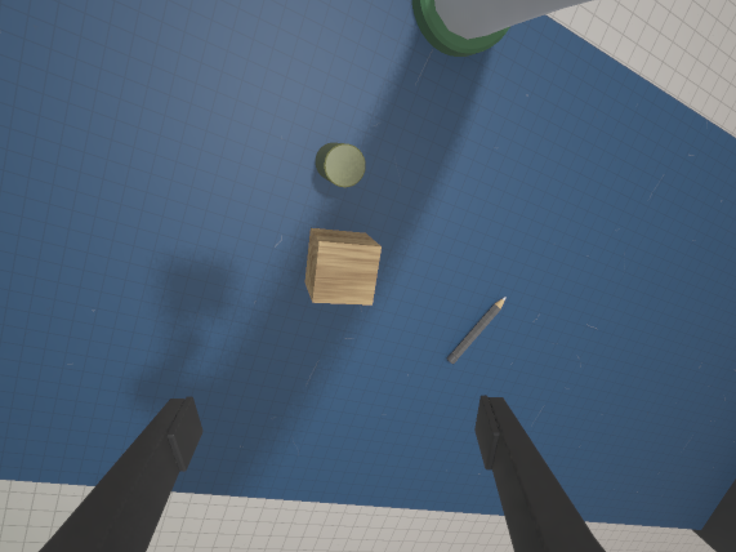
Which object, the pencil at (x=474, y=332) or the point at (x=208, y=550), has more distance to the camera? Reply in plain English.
The point at (x=208, y=550) is more distant.
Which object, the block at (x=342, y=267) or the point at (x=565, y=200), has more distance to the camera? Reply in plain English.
The point at (x=565, y=200) is more distant.
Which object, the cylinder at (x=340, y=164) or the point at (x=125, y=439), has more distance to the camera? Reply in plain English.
The point at (x=125, y=439) is more distant.
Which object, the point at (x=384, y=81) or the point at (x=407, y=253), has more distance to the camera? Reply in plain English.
The point at (x=407, y=253) is more distant.
